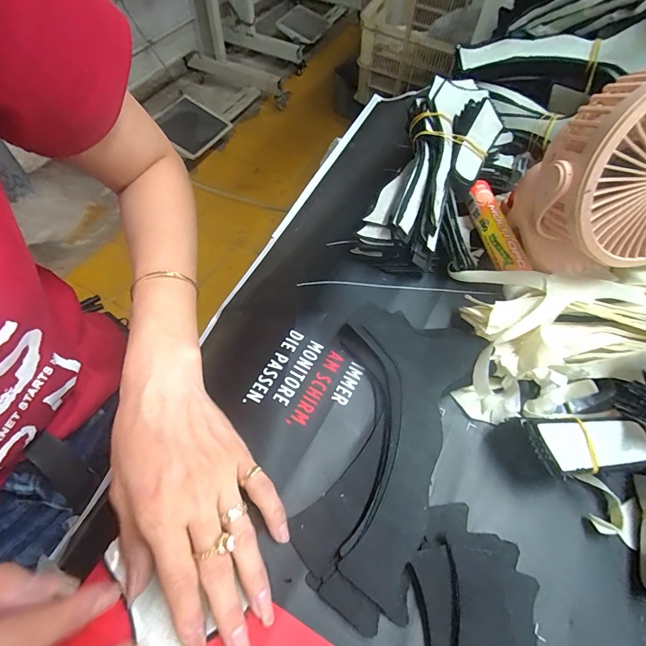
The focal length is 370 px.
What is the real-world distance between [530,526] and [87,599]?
257 mm

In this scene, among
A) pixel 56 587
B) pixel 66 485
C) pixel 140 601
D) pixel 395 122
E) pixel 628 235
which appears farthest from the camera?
pixel 395 122

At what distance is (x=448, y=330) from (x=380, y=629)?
0.204 m

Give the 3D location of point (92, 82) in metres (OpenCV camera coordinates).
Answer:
(-0.141, -0.148, 0.229)

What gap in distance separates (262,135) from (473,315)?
151.8 cm

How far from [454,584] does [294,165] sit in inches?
58.37

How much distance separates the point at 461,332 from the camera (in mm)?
305

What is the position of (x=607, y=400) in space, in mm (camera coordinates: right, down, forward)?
(214, 58, 282)

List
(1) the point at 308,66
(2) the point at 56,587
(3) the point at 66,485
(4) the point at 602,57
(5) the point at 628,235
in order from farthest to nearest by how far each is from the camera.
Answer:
(1) the point at 308,66
(4) the point at 602,57
(3) the point at 66,485
(5) the point at 628,235
(2) the point at 56,587

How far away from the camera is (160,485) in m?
0.203

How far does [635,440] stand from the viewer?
23.8 cm

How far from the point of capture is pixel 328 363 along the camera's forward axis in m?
0.298

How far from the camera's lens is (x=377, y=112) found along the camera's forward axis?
23.67 inches

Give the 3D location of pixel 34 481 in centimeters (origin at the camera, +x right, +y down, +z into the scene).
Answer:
(-22.4, 12.3, 29.3)

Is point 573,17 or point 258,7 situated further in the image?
point 258,7

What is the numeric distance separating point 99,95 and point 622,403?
389mm

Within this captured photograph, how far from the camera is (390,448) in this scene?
25.5 centimetres

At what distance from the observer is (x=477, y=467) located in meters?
0.266

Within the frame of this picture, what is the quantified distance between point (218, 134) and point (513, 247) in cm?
145.3

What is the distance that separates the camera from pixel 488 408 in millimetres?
276

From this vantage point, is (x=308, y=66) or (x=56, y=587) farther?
(x=308, y=66)

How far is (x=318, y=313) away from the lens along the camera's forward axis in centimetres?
32.2

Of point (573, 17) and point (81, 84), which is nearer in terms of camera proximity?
point (81, 84)
